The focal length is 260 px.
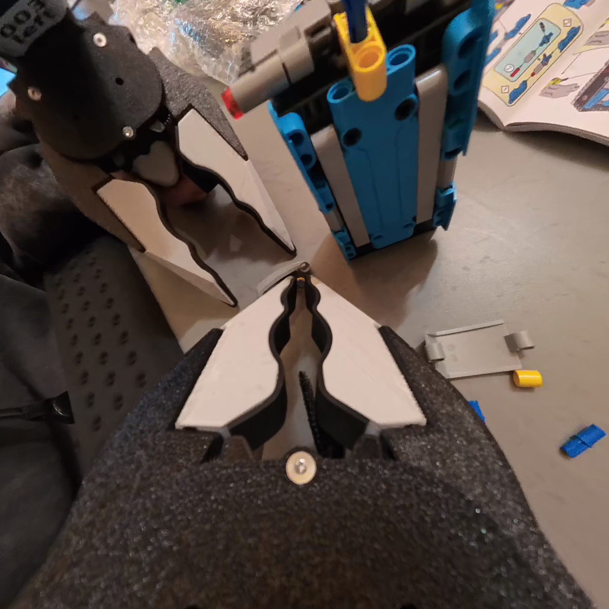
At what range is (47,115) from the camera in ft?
0.442

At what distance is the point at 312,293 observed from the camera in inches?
4.90

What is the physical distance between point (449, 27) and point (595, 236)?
126 mm

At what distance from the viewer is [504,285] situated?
133 millimetres

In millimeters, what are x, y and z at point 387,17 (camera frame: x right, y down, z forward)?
(21, -72, 65)

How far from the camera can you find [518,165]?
0.147 m

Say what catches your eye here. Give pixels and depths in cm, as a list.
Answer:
- blue-grey brick model [379,158]: 8.9 cm

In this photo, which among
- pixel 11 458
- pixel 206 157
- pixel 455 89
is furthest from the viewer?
pixel 11 458

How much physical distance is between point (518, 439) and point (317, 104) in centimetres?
15.6

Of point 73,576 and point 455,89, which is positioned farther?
point 455,89

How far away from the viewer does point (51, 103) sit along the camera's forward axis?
134 millimetres

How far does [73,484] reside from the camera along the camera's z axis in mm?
210

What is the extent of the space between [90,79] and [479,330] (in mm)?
243

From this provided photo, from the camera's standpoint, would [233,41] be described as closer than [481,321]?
No

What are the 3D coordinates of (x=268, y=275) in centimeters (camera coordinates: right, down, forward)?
(-2.6, -2.2, 18.9)

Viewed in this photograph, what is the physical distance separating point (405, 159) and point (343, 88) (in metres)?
0.033

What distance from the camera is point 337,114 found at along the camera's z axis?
0.074 meters

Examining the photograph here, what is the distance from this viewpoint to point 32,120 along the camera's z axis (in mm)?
134
